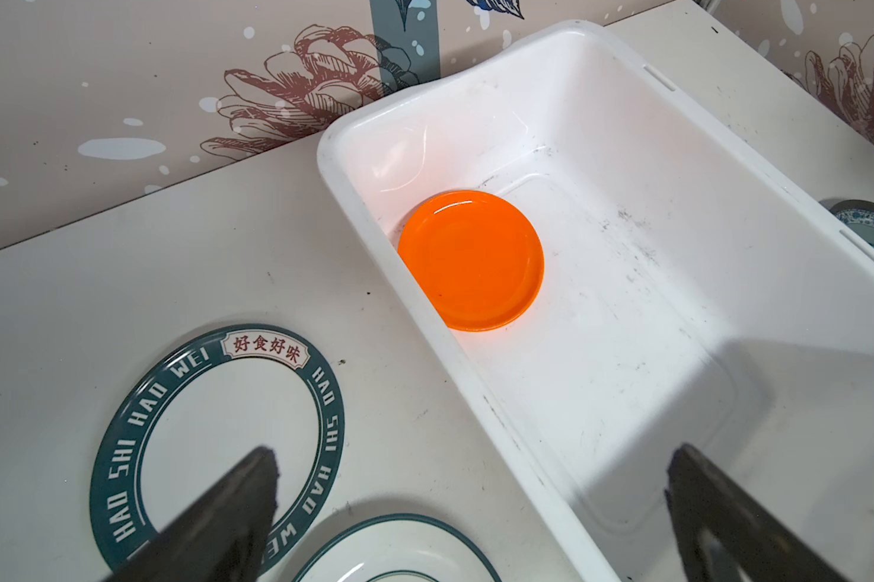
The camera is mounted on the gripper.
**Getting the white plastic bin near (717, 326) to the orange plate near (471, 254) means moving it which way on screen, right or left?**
Left.

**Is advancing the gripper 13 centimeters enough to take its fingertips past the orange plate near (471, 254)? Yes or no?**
No.

